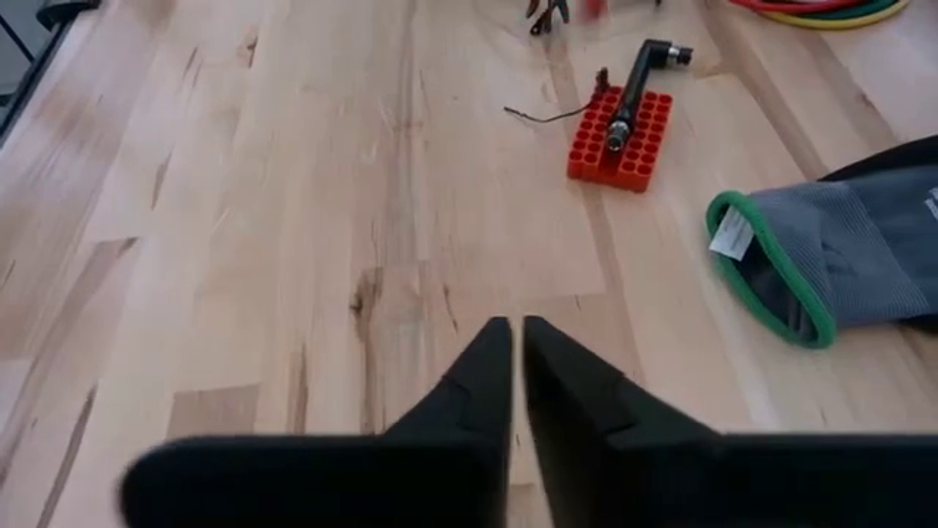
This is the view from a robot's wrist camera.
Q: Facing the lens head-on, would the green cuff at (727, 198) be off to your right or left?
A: left
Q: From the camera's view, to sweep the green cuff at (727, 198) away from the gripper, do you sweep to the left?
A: no
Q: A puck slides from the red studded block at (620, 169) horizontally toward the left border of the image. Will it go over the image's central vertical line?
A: yes
